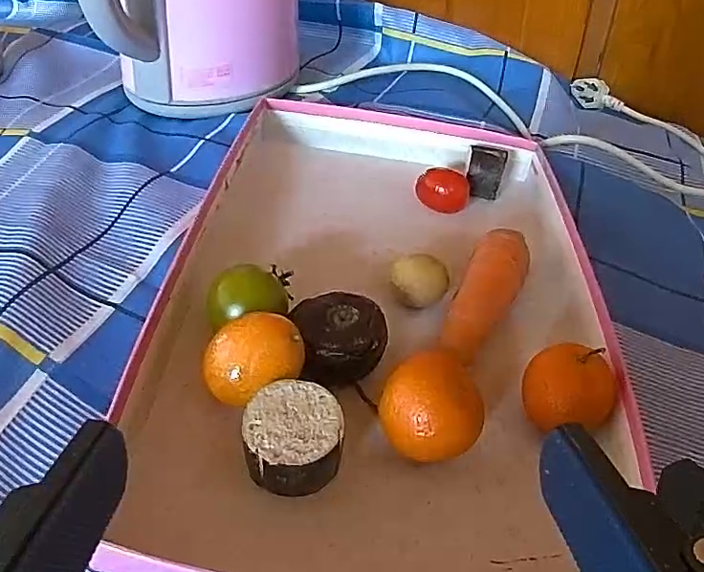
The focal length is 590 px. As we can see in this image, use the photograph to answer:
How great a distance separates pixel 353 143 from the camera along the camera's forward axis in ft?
1.234

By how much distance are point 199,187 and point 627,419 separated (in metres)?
0.261

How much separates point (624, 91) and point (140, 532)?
558 millimetres

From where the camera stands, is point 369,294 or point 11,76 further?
point 11,76

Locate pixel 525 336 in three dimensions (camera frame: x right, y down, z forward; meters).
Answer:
(0.083, 0.024, 0.273)

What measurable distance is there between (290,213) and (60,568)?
259mm

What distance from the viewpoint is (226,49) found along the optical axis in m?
0.379

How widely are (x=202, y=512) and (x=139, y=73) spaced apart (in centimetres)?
32.2

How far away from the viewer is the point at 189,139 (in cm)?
38.2

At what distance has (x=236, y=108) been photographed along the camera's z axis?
1.334ft

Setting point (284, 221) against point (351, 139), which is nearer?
point (284, 221)

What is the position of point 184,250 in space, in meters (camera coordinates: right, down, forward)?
(-0.073, -0.015, 0.248)

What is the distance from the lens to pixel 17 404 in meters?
0.207

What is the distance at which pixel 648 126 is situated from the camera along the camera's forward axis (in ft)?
1.568

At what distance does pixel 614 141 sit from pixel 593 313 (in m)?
0.248

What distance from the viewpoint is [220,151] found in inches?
14.59

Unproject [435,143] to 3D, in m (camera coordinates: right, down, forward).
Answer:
(0.055, -0.092, 0.371)

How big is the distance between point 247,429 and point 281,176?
19.6 cm

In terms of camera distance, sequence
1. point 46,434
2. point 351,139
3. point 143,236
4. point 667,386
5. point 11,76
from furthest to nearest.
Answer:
point 11,76
point 351,139
point 143,236
point 667,386
point 46,434

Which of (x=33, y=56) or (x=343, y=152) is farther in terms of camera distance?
(x=33, y=56)

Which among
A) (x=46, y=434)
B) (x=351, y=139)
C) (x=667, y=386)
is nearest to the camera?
(x=46, y=434)

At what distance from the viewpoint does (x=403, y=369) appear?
20.8cm

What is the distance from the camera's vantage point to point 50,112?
0.406 m
